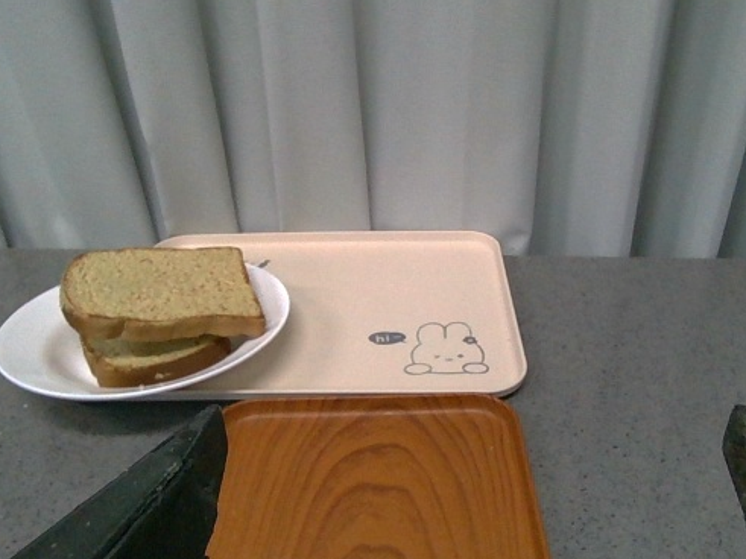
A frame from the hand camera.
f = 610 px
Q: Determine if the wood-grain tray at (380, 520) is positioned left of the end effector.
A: yes
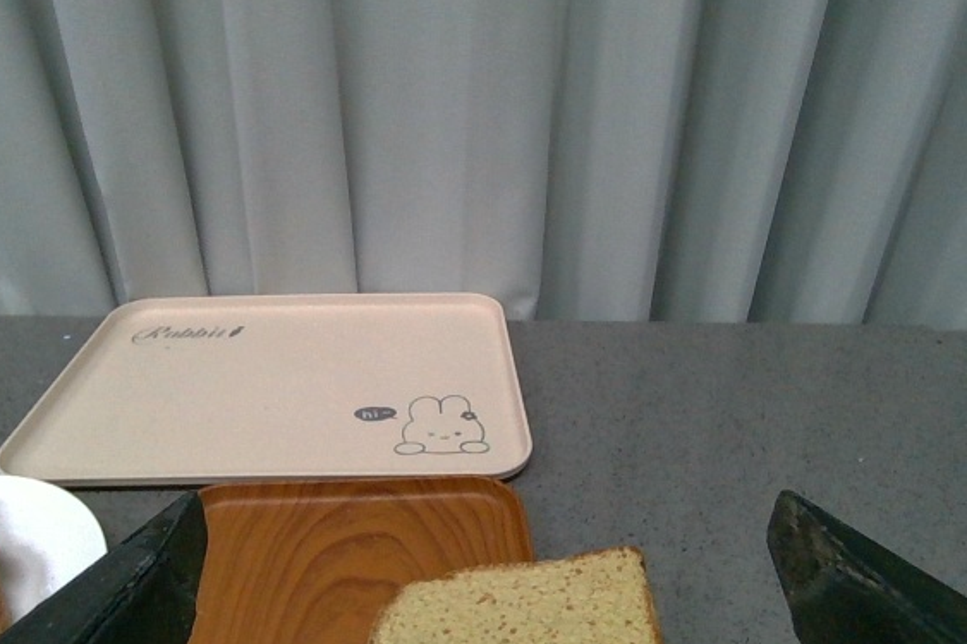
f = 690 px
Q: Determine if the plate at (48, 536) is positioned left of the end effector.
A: yes
